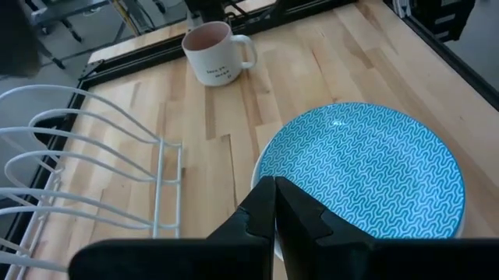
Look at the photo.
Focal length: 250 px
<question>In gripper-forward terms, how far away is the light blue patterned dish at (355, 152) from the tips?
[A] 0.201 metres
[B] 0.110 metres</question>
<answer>[A] 0.201 metres</answer>
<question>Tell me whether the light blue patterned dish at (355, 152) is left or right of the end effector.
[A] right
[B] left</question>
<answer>[A] right</answer>
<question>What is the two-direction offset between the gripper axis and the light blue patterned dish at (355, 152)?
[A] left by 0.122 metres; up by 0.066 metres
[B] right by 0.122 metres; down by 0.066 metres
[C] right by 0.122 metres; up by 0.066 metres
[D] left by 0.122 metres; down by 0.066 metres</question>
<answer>[B] right by 0.122 metres; down by 0.066 metres</answer>
